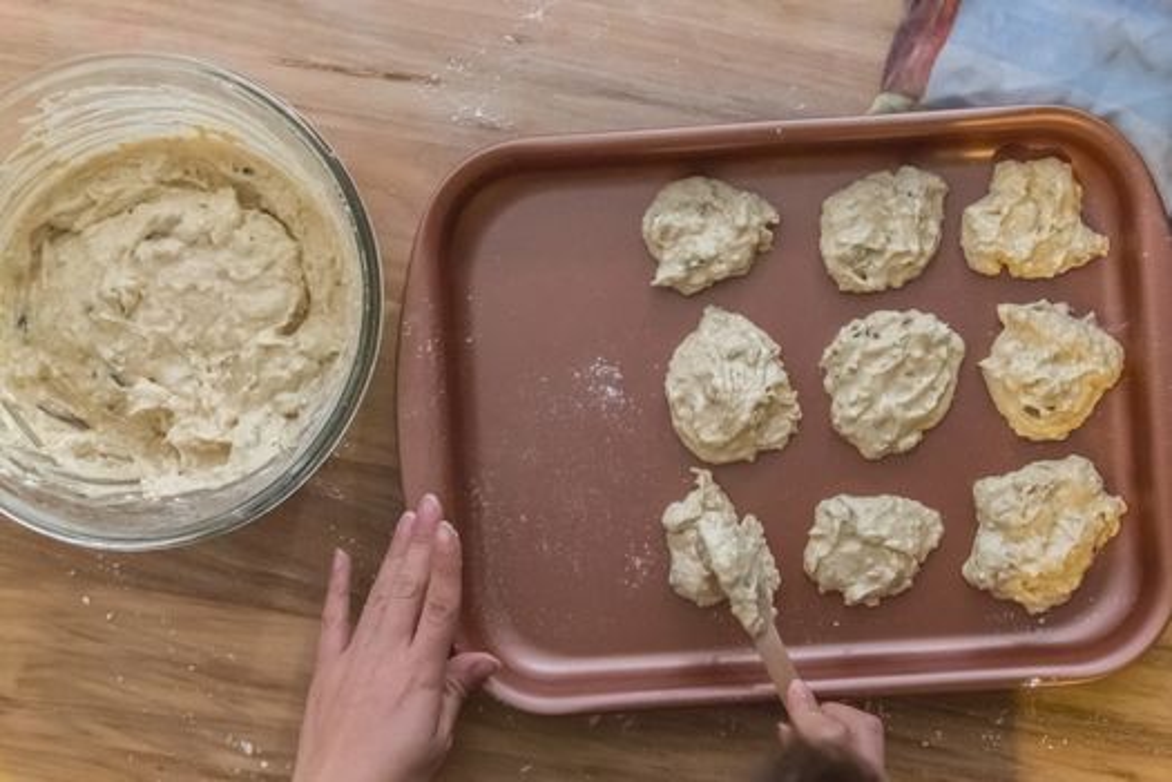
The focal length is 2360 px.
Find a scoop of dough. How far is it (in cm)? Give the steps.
Pixel: (1041, 530)
Endpoints: (985, 588), (1097, 472)
Size in the image = sqrt((1097 - 985)^2 + (588 - 472)^2) = 161 px
Actual size ≈ 9.0 cm
Depth = focal length * actual size / size in the image = 2360 * 9.0 / 161 = 131.9 cm
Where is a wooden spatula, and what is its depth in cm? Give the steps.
Pixel: (775, 653)
Endpoints: (762, 595), (784, 700)
Size in the image = sqrt((784 - 762)^2 + (700 - 595)^2) = 107 px
Actual size ≈ 5.9 cm
Depth = focal length * actual size / size in the image = 2360 * 5.9 / 107 = 130.1 cm
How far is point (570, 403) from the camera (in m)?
1.341
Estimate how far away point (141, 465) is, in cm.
132.2
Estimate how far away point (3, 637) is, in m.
1.362
